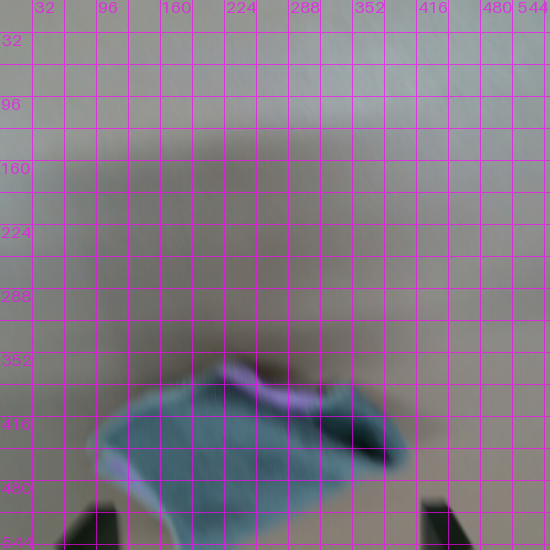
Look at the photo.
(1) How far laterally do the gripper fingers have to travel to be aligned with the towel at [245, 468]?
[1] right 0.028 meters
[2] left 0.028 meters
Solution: 2
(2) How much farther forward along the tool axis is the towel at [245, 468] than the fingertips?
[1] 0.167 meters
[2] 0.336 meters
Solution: 1
